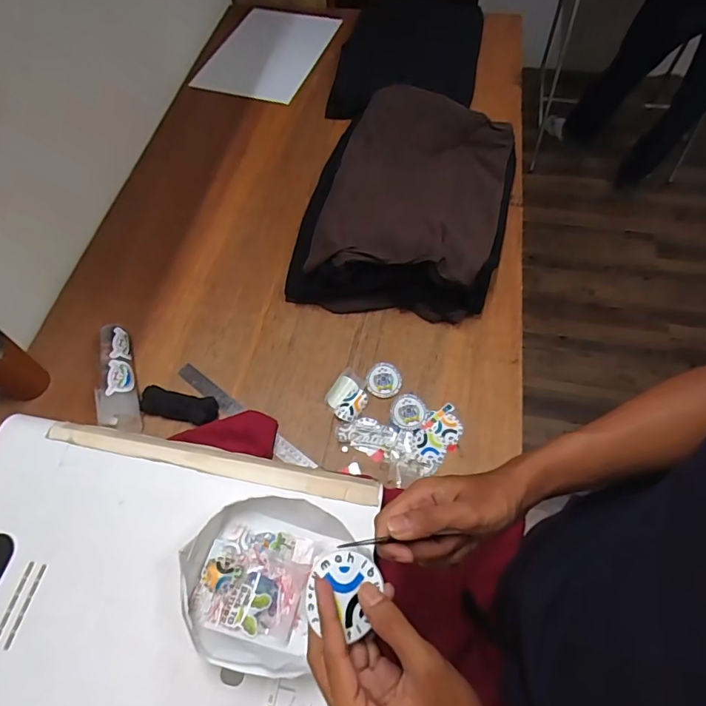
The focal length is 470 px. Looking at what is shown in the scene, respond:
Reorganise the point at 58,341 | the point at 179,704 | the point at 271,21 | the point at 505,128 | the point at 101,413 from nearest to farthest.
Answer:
the point at 179,704
the point at 101,413
the point at 58,341
the point at 505,128
the point at 271,21

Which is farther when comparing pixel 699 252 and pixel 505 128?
pixel 699 252

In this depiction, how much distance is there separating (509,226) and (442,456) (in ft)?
1.686

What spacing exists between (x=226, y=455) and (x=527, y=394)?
1.284 m

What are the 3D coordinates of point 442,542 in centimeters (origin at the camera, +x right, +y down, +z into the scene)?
(7.2, 15.3, 37.8)

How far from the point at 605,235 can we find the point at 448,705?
2.141 metres

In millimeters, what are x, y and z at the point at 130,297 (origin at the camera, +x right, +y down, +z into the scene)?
(-440, -110, 924)

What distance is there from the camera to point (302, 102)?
1148 mm

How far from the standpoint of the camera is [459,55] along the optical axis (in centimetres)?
128.7

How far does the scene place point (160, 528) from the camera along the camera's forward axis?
0.537 metres

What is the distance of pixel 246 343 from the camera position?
867mm

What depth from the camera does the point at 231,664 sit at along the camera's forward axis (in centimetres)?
43.4

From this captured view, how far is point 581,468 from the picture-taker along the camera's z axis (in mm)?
408

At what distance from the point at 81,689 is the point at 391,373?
566mm

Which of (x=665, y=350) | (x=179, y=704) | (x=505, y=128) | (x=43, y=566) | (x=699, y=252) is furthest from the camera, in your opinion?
(x=699, y=252)

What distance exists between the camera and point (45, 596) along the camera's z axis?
51.1 cm

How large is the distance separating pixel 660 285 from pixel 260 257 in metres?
1.665

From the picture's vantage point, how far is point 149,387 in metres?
0.791

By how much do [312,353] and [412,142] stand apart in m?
0.508

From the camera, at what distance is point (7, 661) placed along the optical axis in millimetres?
482

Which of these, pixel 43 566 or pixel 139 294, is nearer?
pixel 43 566

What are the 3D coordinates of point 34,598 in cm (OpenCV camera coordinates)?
(-34.9, 26.9, 51.1)

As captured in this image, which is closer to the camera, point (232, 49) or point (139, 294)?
point (139, 294)
